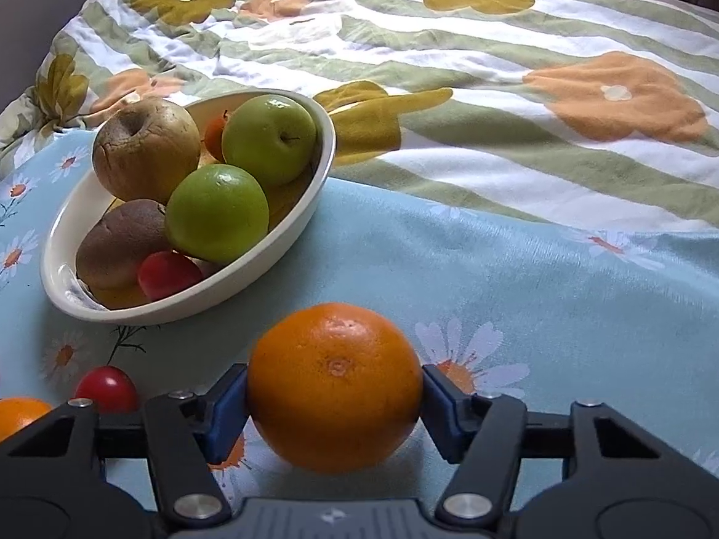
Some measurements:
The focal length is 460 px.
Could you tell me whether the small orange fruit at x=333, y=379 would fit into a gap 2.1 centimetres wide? No
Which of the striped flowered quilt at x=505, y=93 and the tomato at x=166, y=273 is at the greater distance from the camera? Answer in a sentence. Out of the striped flowered quilt and the tomato at x=166, y=273, the one further from the camera is the striped flowered quilt.
